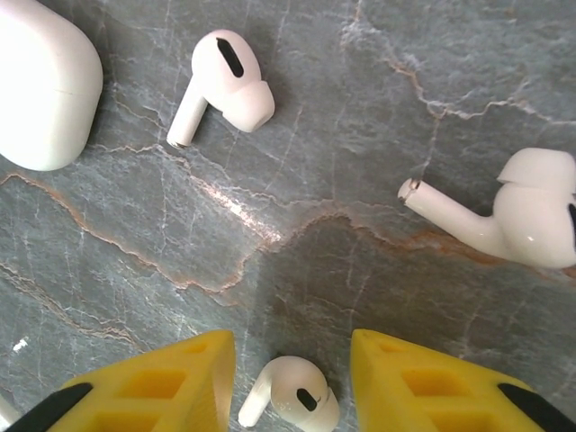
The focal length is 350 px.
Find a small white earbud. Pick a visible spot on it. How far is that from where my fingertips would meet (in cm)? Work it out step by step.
Where the fingertips would meet: at (293, 345), depth ~ 9.3 cm
Small white earbud: at (292, 406), depth ~ 8.9 cm
Forward = object depth - fingertip depth = 8.9 - 9.3 = -0.4 cm
Right of the fingertips ~ 0.0 cm
Down from the fingertips ~ 1.4 cm
Straight-line distance = sqrt(forward**2 + right**2 + down**2) = sqrt((-0.4)**2 + 0.0**2 + 1.4**2) = 1.5 cm
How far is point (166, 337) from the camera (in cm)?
11.6
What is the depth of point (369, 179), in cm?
8.3
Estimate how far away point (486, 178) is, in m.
0.074
